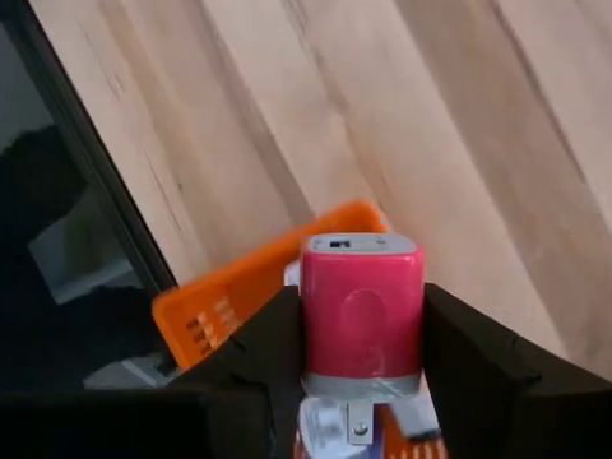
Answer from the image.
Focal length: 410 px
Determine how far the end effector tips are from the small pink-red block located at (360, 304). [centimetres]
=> 2.0
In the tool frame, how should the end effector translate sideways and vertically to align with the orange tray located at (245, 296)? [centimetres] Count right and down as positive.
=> (-6.0, 6.5)
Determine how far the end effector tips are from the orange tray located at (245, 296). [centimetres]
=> 14.8
